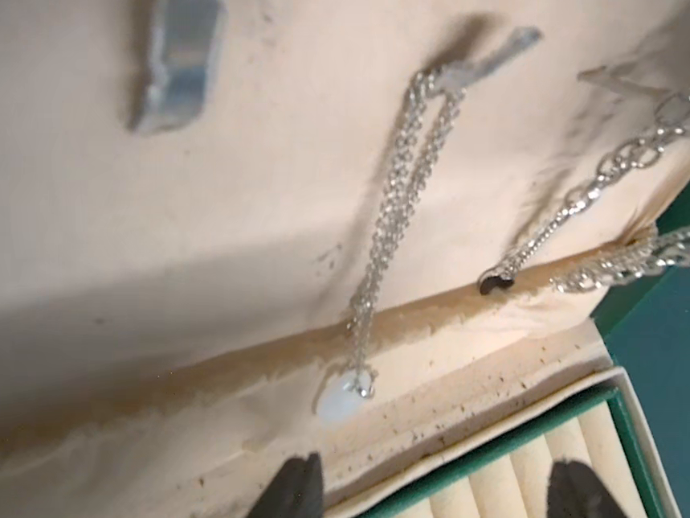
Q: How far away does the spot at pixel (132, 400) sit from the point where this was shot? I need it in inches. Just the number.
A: 4.9
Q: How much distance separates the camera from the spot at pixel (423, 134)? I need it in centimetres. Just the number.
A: 9.5
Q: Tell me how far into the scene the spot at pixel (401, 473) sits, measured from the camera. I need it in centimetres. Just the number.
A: 17.0
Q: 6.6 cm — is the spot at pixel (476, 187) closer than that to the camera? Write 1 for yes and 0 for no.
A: 0
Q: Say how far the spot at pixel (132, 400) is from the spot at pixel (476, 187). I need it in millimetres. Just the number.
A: 83
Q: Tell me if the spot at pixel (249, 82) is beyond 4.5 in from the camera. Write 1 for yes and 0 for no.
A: 0
